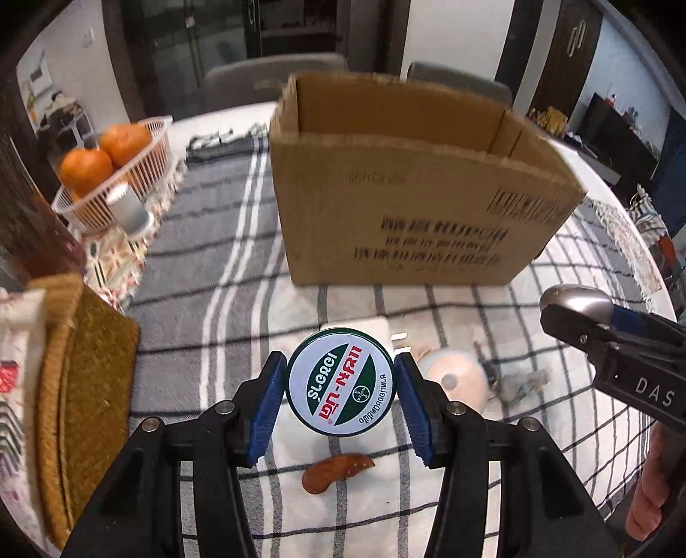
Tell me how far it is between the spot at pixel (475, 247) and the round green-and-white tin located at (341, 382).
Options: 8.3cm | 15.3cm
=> 15.3cm
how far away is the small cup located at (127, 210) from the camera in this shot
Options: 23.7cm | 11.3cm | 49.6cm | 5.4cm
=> 23.7cm
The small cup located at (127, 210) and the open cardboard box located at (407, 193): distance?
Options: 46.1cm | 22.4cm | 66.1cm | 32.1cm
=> 32.1cm
